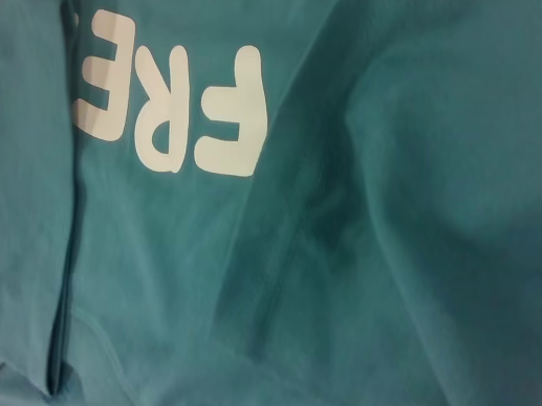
- How far into the scene is the point at <526, 47>, counting from the camera in inches? Roughly is fine. Return JSON.
- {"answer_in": 7}
- Camera-to-point at <241, 350> range in inches? Roughly is fine. Return JSON.
- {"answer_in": 9}
- Estimate the distance between the camera and the point at <430, 144>. Answer in inches. Roughly is fine. Return JSON.
- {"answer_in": 7}
- the depth at the point at <142, 84> in inches? Roughly is fine. Return JSON.
- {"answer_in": 10}
- depth from camera for the point at <42, 82>
Answer in inches. Roughly is fine. Return JSON.
- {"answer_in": 11}
- Give the depth of the point at <40, 362> relative to the camera. Answer in inches. Roughly is fine. Return JSON.
- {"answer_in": 12}
- i need the depth for the point at <0, 186>
Answer in inches. Roughly is fine. Return JSON.
- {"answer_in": 12}
